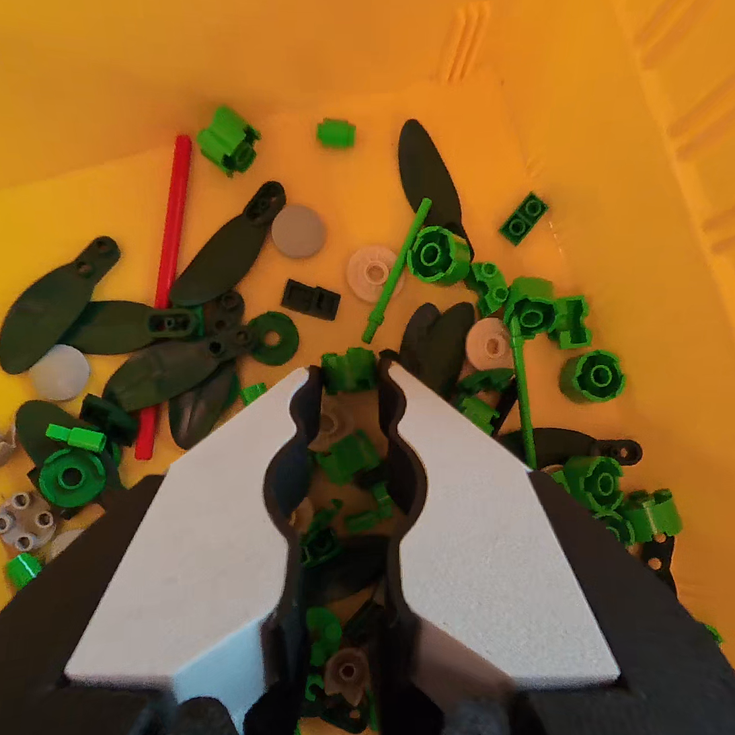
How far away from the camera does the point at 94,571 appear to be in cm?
7.4

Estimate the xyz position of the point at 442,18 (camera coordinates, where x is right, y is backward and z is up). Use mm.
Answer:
(21, -162, 96)

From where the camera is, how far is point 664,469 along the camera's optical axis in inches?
6.29

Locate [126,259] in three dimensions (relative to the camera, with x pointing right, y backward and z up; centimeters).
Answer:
(-7.1, -16.0, 3.1)

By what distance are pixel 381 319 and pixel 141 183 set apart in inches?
3.21

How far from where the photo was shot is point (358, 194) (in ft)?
0.566

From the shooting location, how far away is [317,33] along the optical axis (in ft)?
0.495

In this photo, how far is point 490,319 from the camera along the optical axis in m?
0.170

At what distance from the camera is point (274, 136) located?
17.2 centimetres

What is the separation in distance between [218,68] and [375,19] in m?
0.043

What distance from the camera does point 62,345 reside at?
150 mm

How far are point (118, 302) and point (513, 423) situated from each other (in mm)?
121

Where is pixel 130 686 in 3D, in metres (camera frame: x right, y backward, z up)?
(-0.028, -0.059, -0.038)

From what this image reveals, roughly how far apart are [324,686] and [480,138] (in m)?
0.171

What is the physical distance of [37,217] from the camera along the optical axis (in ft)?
0.524

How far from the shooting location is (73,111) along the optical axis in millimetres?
144
